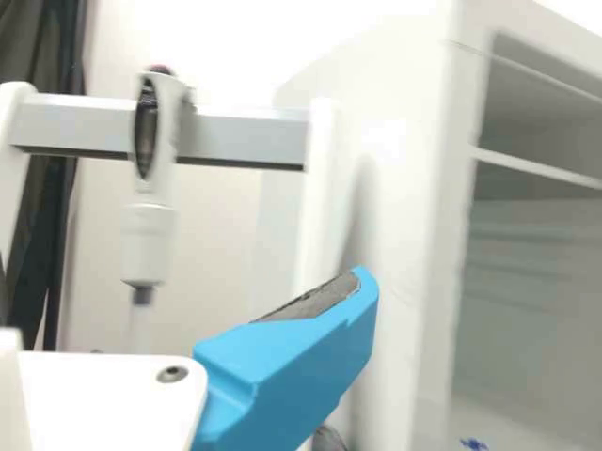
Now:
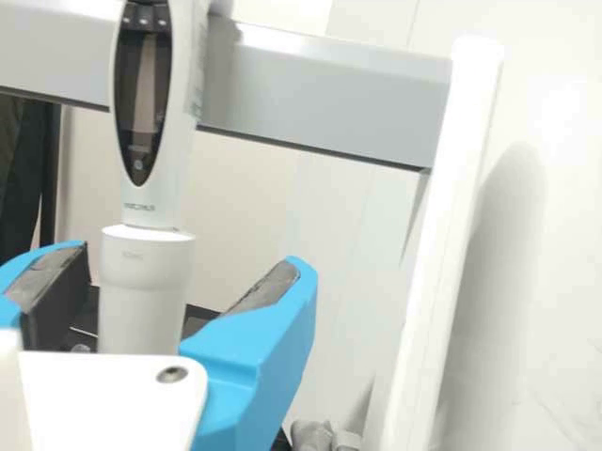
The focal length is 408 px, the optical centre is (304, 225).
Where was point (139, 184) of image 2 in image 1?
[145, 180]
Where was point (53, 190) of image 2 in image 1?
[58, 287]
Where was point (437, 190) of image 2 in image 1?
[310, 174]
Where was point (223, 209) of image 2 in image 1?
[212, 285]
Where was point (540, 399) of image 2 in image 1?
[392, 292]
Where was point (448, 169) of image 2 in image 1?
[314, 163]
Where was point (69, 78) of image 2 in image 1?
[102, 140]
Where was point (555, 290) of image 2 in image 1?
[389, 226]
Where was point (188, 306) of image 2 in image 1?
hidden
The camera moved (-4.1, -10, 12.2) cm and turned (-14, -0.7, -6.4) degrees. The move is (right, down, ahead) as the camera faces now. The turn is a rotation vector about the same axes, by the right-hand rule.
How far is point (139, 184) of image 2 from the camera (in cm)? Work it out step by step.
Match in image 1: (145, 180)
Lens distortion: small
Without the rotation = (145, 180) rotated by (14, 0.7, 6.4) degrees = (153, 56)
Disparity in y = 56 - 184 = -128 px
Pixels from centre = 56 - 225 = -169 px
Depth = (focal length × move down - pixels from centre × move ahead) / disparity = (408 × (-10) - (-169) × 12.2) / (-128) = (-4080 - (-2061.8)) / (-128) = -2018.2 / (-128) = 15.8 cm
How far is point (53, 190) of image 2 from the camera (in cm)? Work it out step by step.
Match in image 1: (58, 287)
Lens distortion: small
Without the rotation = (58, 287) rotated by (14, 0.7, 6.4) degrees = (65, 159)
Disparity in y = 159 - 190 = -31 px
Pixels from centre = 159 - 225 = -66 px
Depth = (focal length × move down - pixels from centre × move ahead) / disparity = (408 × (-10) - (-66) × 12.2) / (-31) = (-4080 - (-805.2)) / (-31) = -3274.8 / (-31) = 105.6 cm
